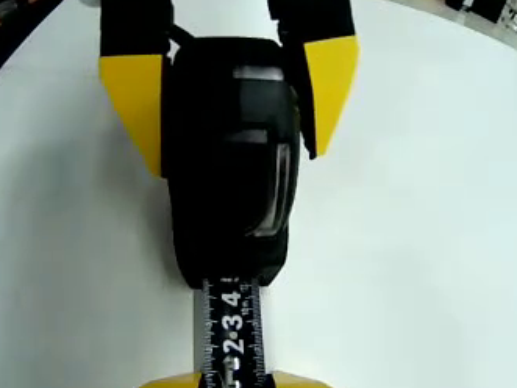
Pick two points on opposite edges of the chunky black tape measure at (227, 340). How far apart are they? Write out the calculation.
Physical size: about 2.2 cm
Edge pixels: (205, 340), (261, 340)
Size in pixels = 261 - 205 = 56 px
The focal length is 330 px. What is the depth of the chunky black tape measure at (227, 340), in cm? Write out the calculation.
Distance = focal length * physical size / size in pixels = 330 * 2.2 / 56 = 13.0 cm
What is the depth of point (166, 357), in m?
0.129
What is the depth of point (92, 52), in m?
0.256
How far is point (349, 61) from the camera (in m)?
0.101
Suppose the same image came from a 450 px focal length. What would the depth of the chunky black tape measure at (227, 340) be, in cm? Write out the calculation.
Distance = focal length * physical size / size in pixels = 450 * 2.2 / 56 = 17.7 cm
